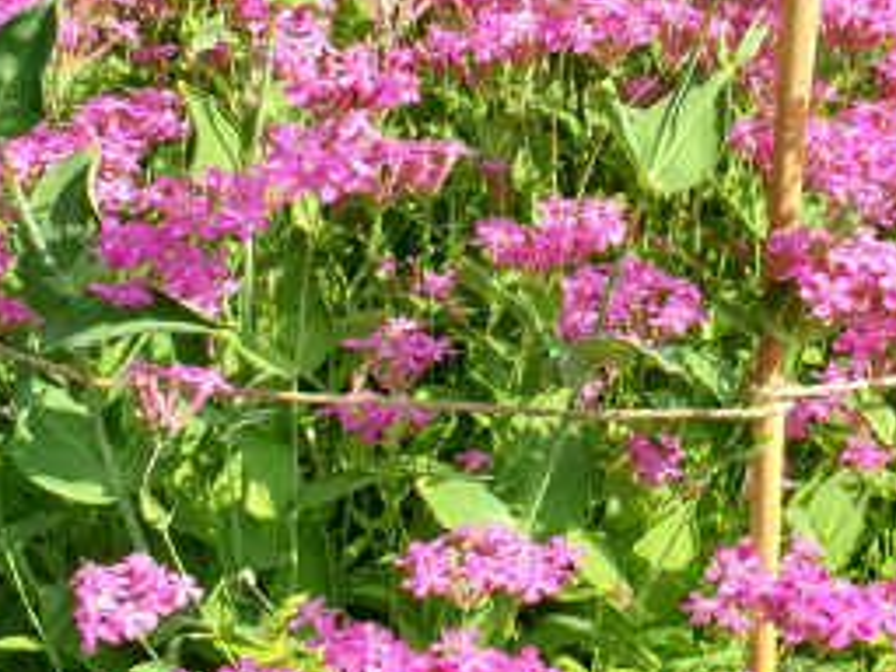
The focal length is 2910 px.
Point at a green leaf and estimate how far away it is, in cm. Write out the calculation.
Position in the image: (124, 323)
Edges: (36, 337), (222, 323)
Span in pixels = √((222 − 36)² + (337 − 323)²) = 187 px
Physical span ≈ 5.6 cm
Distance from the camera = focal length × physical span ÷ span in pixels = 2910 × 5.6 ÷ 187 = 87.1 cm
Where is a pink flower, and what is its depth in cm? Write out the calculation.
Position in the image: (488, 565)
Edges: (393, 565), (579, 565)
Span in pixels = 579 − 393 = 186 px
Physical span ≈ 5.6 cm
Distance from the camera = focal length × physical span ÷ span in pixels = 2910 × 5.6 ÷ 186 = 87.6 cm
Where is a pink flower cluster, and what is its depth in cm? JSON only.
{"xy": [869, 617], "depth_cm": 88.2}
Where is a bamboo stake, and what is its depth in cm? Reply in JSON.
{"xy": [768, 428], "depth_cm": 90.8}
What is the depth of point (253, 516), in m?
1.019
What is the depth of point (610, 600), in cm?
97.6
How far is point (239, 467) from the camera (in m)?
1.004
